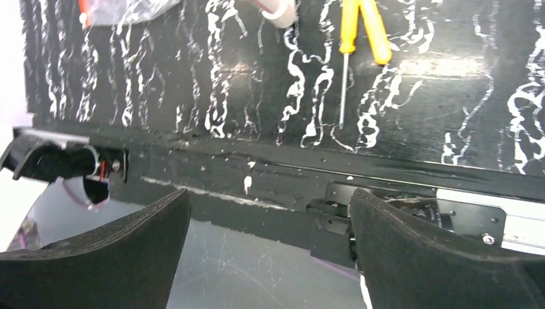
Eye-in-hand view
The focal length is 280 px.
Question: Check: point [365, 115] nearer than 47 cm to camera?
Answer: yes

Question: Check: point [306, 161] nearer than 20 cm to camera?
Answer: no

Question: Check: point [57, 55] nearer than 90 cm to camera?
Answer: yes

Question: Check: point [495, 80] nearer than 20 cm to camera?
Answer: no

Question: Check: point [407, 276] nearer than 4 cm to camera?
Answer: no

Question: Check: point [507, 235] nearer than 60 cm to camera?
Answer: yes

